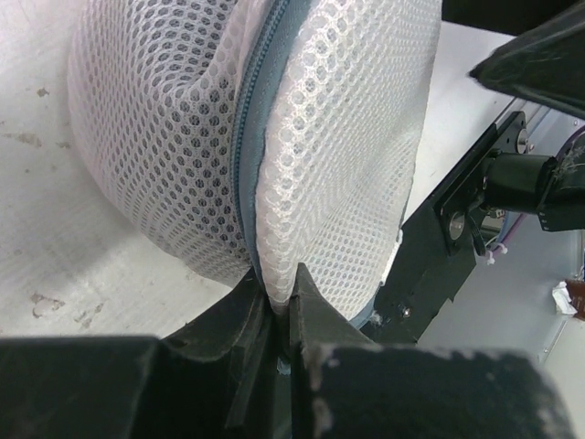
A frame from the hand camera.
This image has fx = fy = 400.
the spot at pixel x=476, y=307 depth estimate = 502 millimetres
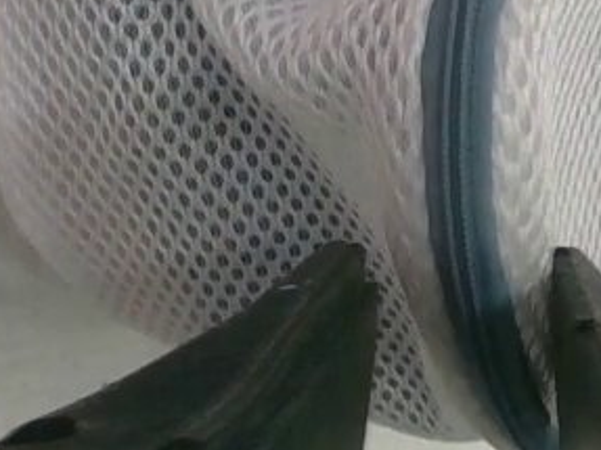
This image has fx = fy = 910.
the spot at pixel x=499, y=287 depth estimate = 124 millimetres
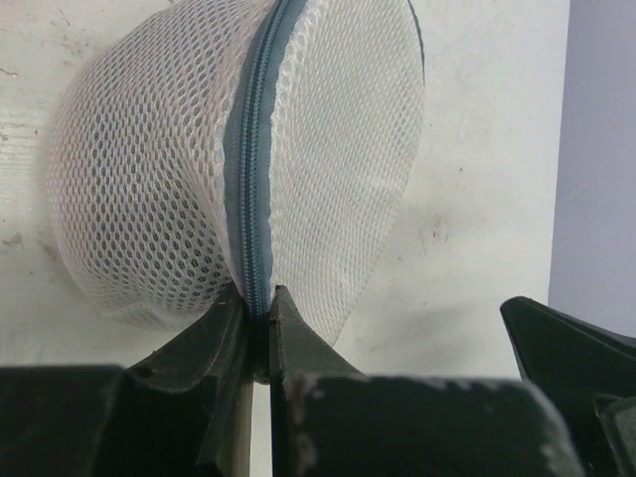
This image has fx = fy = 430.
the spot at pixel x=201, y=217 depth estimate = 123 millimetres
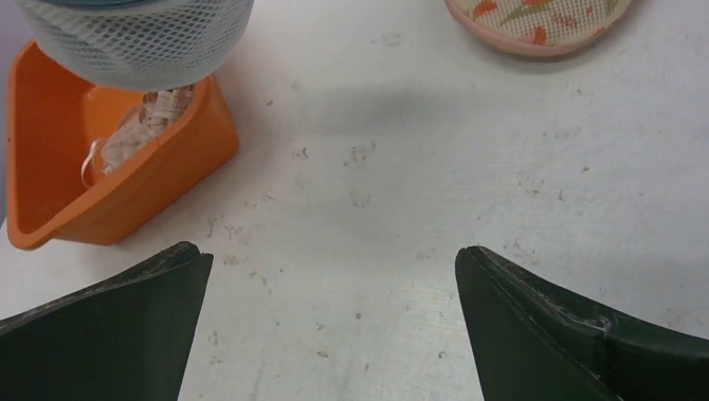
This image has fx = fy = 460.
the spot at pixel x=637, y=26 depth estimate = 397 millimetres
